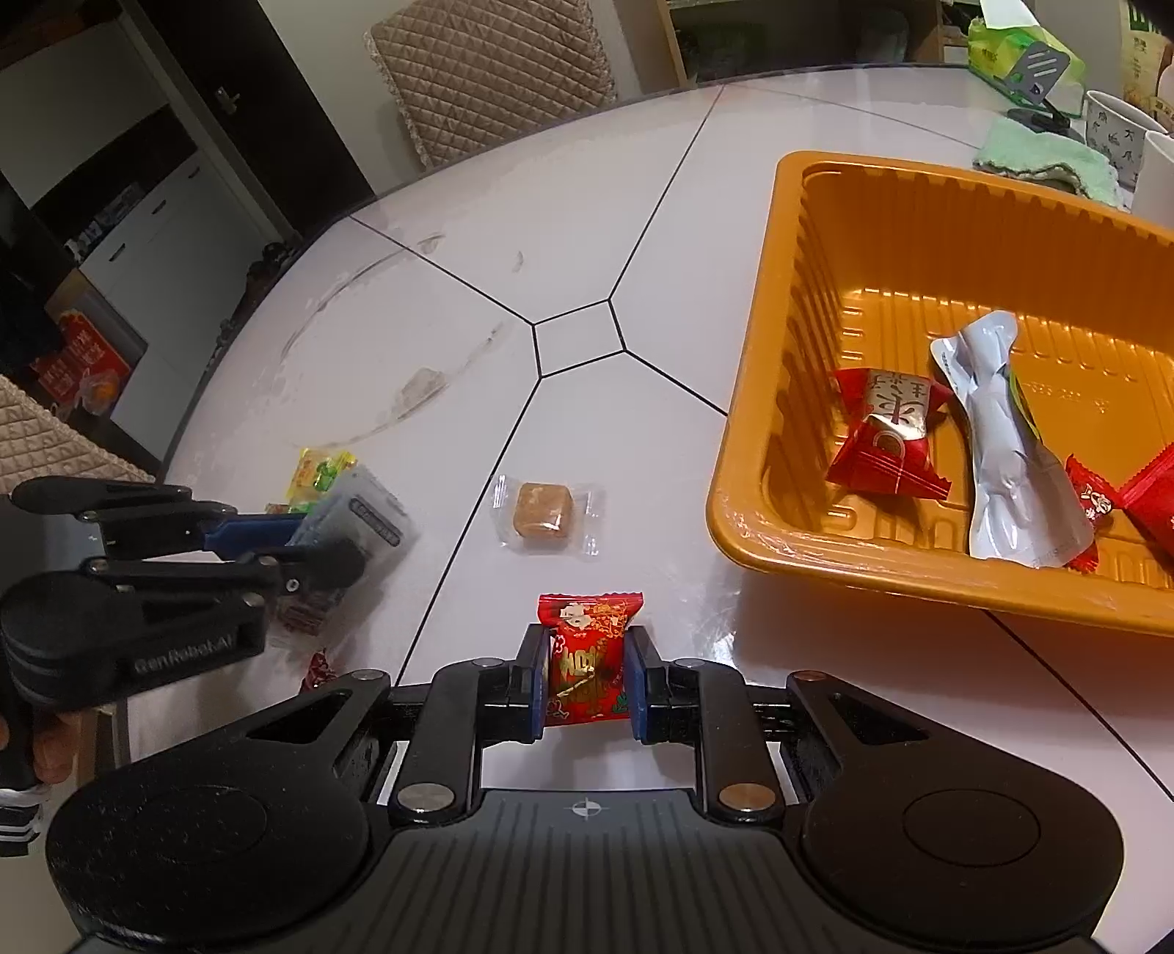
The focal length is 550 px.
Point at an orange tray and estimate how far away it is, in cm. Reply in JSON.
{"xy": [917, 177], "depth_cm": 18.2}
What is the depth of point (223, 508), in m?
0.190
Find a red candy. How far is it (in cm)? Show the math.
Position in the image: (588, 657)
Edge pixels: (589, 595), (592, 722)
Apparent size = √((592 - 589)² + (722 - 595)²) = 127 px
Actual size ≈ 3.4 cm
Depth = focal length × actual size / apparent size = 550 × 3.4 / 127 = 14.7 cm
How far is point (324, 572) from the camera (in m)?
0.188
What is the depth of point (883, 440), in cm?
16.1
